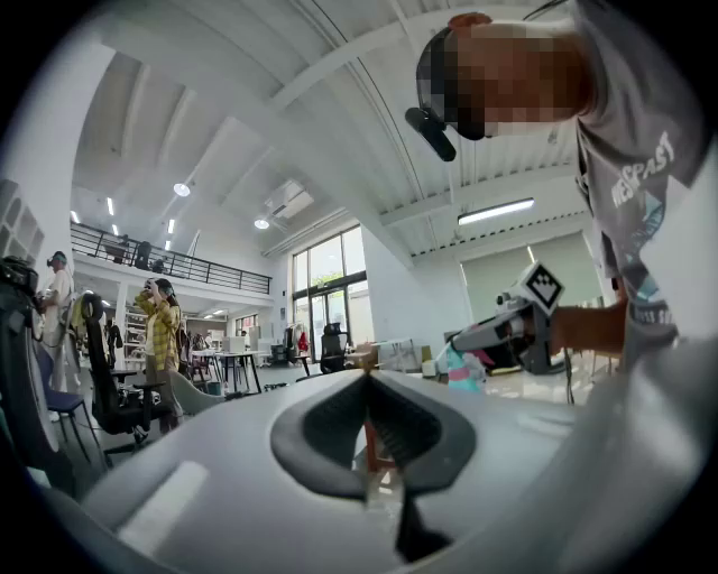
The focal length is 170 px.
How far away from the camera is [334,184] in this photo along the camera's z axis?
151.9 cm

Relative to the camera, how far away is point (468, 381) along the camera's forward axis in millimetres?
192

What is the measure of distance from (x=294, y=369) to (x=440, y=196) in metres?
5.50

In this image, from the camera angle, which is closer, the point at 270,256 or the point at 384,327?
the point at 384,327

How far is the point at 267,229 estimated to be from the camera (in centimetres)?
661.6

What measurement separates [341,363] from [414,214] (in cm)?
227.2

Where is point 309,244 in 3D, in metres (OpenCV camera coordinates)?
(-2.120, -1.687, 6.441)

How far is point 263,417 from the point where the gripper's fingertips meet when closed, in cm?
7.4

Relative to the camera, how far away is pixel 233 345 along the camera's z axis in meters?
2.19

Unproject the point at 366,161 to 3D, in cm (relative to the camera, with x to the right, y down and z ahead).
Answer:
(4.1, -133.7, 155.9)

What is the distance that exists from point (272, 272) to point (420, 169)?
716.5 cm

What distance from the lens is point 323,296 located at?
18.980 ft

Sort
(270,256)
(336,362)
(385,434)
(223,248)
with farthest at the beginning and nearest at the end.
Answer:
(270,256) → (223,248) → (336,362) → (385,434)

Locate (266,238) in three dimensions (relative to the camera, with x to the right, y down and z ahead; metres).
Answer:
(-4.347, -2.229, 6.907)

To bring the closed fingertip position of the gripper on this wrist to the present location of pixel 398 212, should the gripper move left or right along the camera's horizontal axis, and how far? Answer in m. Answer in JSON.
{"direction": "right", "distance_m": 0.526}

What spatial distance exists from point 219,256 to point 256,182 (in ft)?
10.19

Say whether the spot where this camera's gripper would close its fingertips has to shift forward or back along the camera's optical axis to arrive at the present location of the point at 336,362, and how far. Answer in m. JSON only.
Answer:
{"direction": "forward", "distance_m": 1.971}

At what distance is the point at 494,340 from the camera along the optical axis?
7.67 inches

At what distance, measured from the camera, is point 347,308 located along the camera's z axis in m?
5.23

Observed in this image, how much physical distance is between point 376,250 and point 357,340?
2687 mm

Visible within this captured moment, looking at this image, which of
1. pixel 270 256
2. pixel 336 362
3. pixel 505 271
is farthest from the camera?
pixel 270 256

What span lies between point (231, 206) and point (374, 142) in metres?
6.53

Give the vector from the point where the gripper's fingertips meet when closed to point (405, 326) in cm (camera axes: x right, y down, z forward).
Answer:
(105.7, 92.7, 393.8)

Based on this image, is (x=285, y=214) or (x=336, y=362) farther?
(x=285, y=214)

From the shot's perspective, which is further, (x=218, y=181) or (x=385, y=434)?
(x=218, y=181)

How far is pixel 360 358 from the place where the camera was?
3550 mm

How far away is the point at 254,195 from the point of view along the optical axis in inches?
195.52
